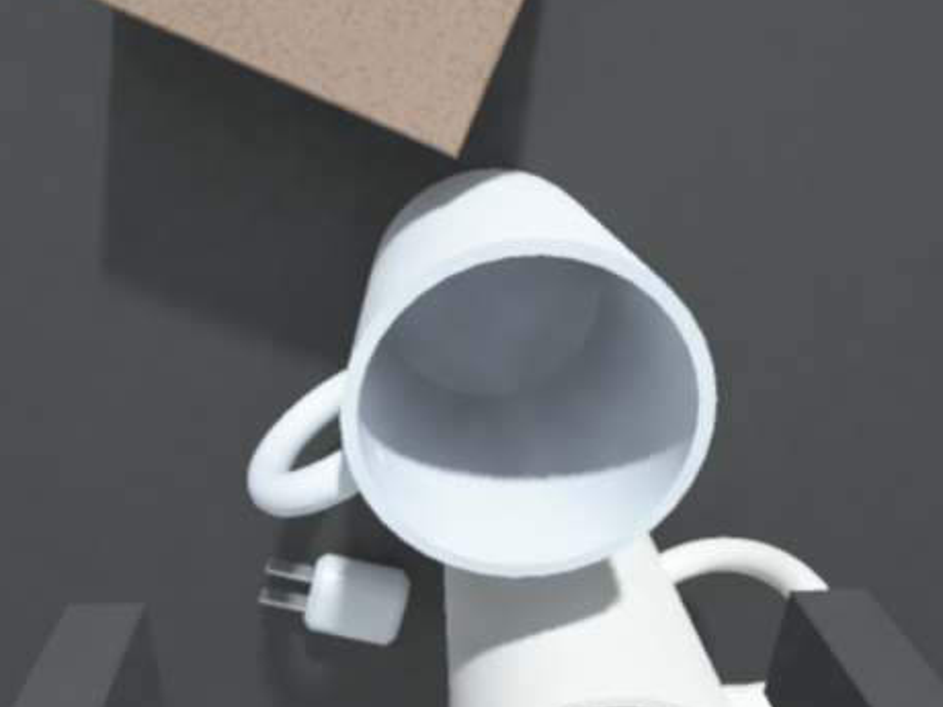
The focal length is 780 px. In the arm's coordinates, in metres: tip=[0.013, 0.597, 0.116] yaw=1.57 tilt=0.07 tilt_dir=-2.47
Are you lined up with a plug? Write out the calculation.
Plug: at (345, 597)
Going straight down, the gripper lands at: (445, 349)
Offset right in the picture: about -0.032 m
Offset up in the picture: about -0.082 m
Picture right, in the arm's axes = (cos(yaw), sin(yaw)) = (cos(1.57), sin(1.57)) = (0.001, 1.000)
Picture up, in the arm's axes = (-sin(yaw), cos(yaw)) = (-1.000, 0.001)
Move = offset right * picture right + offset up * picture up = -0.032 * (0.001, 1.000) + (-0.082) * (-1.000, 0.001) = (0.082, -0.032) m
New position = tip + move = (0.013, 0.597) + (0.082, -0.032) = (0.095, 0.565) m
Distance to move = sqrt(0.082^2 + (-0.032)^2) = 0.088 m
Lined up (within 0.02 m)? 0.088 >= 0.02, so no
